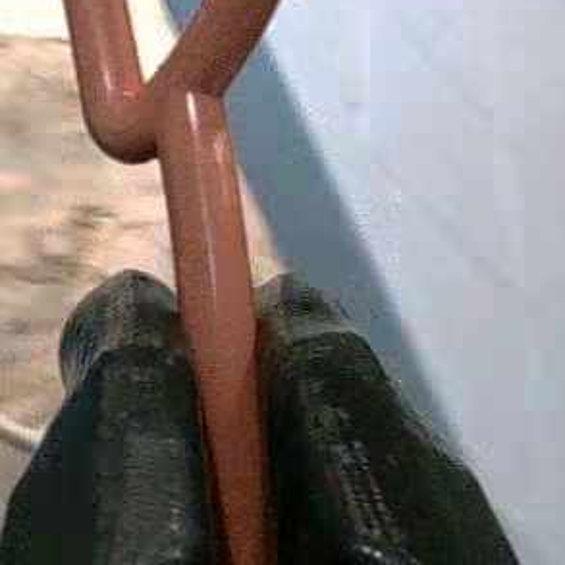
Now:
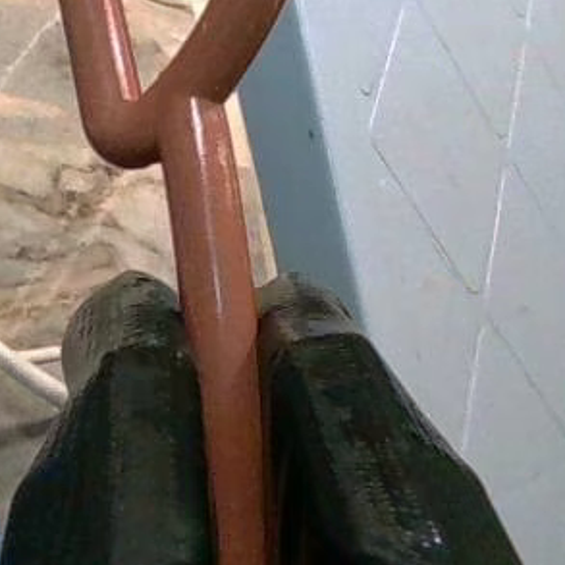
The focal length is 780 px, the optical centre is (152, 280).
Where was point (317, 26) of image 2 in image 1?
[291, 52]
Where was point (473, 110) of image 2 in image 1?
[456, 97]
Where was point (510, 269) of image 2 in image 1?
[531, 247]
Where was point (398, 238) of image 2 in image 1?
[422, 247]
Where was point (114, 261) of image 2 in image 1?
hidden
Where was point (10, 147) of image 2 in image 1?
out of view
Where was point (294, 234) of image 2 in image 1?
[317, 268]
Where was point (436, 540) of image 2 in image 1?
on the gripper
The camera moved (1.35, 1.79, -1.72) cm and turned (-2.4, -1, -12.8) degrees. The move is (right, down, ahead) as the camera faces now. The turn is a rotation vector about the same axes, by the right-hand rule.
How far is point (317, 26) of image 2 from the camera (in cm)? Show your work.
Same point in image 1: (291, 52)
Lens distortion: small
Without the rotation = (291, 52) rotated by (2.4, 1, 12.8) degrees = (358, 54)
Parallax in x = 358 - 317 = 41 px
Pixels from centre = 358 - 152 = 206 px
Depth = (focal length × move right - pixels from centre × move ahead) / parallax = (780 × 1.35 - 206 × (-1.72)) / 41 = (1053 - (-354.32)) / 41 = 1407.32 / 41 = 34.3 cm
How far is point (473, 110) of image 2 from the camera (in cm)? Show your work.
Same point in image 1: (456, 97)
Lens distortion: small
Without the rotation = (456, 97) rotated by (2.4, 1, 12.8) degrees = (512, 136)
Parallax in x = 512 - 473 = 39 px
Pixels from centre = 512 - 152 = 360 px
Depth = (focal length × move right - pixels from centre × move ahead) / parallax = (780 × 1.35 - 360 × (-1.72)) / 39 = (1053 - (-619.2)) / 39 = 1672.2 / 39 = 42.9 cm
